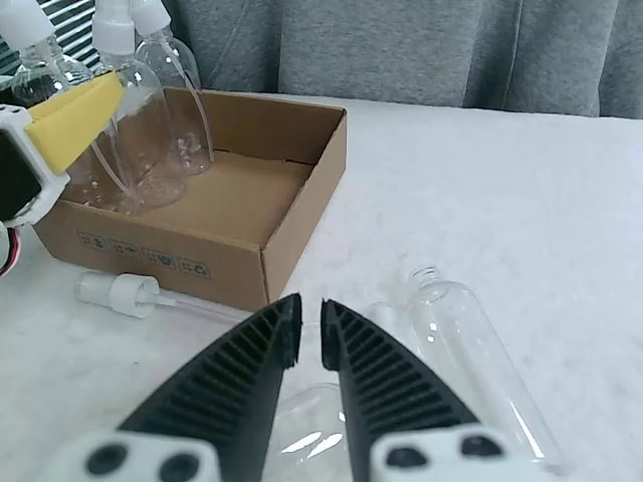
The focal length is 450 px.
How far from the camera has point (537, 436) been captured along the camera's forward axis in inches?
8.08

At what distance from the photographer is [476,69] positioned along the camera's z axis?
0.420m

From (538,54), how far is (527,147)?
9.4cm

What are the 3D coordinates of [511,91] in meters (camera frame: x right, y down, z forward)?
(0.172, -0.142, 0.431)

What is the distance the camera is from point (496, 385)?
22.4 cm

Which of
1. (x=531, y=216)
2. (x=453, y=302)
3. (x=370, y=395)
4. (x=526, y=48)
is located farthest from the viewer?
(x=526, y=48)

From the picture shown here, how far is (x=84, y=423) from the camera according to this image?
8.47 inches

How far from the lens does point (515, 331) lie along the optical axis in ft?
0.806

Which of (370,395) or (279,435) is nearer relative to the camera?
(370,395)

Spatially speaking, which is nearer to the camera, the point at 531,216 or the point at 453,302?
the point at 453,302

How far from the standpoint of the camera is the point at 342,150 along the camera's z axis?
0.326 m

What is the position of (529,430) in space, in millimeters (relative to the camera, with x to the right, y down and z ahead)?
(91, 86, 207)

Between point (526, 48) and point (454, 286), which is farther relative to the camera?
point (526, 48)

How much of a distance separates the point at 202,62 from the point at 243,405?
1.549 ft

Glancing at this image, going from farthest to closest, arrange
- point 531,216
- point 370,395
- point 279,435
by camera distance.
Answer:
1. point 531,216
2. point 279,435
3. point 370,395

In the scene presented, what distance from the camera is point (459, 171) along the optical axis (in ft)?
1.155

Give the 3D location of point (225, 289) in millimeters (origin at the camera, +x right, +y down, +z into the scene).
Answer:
(-59, 27, 251)

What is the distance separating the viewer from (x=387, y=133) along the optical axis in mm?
394

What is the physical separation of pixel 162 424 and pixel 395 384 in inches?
1.85

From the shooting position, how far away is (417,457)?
0.239 feet

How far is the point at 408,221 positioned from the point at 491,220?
0.186 feet

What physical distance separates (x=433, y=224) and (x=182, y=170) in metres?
0.193

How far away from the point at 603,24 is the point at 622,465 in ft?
1.108
